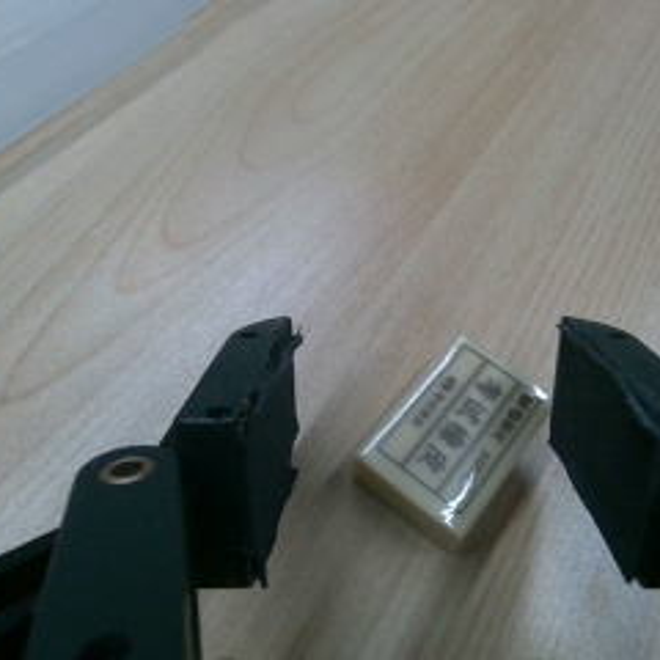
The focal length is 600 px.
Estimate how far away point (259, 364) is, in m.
0.080
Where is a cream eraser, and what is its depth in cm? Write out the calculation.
Pixel: (438, 457)
Endpoints: (401, 512), (500, 363)
Size in pixels = sqrt((500 - 401)**2 + (512 - 363)**2) = 179 px
Actual size ~ 3.3 cm
Depth = focal length * actual size / size in pixels = 600 * 3.3 / 179 = 11.1 cm
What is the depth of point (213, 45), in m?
0.174
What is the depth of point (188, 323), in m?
0.126
